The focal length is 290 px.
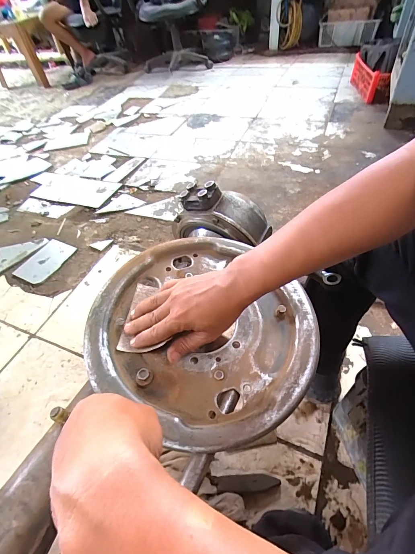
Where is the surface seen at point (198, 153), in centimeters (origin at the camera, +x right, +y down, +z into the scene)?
(-4.4, -60.0, 140.9)

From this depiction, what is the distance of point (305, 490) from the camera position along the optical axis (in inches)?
21.79

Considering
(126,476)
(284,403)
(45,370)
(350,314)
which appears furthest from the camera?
(45,370)

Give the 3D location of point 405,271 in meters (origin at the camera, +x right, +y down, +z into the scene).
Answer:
(0.252, -0.007, 0.368)

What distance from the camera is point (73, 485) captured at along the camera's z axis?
143mm

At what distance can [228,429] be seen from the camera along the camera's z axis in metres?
0.31

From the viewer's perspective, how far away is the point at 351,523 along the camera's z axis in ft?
1.71

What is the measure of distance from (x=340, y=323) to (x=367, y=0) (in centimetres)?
199.0

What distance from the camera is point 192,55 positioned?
215.3 centimetres

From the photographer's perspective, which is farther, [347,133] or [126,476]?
[347,133]

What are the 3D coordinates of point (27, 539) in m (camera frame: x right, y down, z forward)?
(-0.178, 0.259, 0.287)

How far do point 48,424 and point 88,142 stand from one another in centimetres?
142.0

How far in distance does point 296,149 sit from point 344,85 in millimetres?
622

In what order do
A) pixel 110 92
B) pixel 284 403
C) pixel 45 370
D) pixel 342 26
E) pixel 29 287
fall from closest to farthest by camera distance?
pixel 284 403 < pixel 45 370 < pixel 29 287 < pixel 342 26 < pixel 110 92

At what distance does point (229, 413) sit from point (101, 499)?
0.22m

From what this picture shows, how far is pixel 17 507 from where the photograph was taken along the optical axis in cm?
29.3

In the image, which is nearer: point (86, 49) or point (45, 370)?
point (45, 370)

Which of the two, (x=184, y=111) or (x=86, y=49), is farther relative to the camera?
(x=86, y=49)

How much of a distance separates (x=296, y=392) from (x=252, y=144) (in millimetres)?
1367

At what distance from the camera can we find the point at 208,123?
1646 millimetres

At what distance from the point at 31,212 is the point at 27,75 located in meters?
1.68

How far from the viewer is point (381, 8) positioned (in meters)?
1.57

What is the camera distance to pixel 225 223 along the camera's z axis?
499 mm
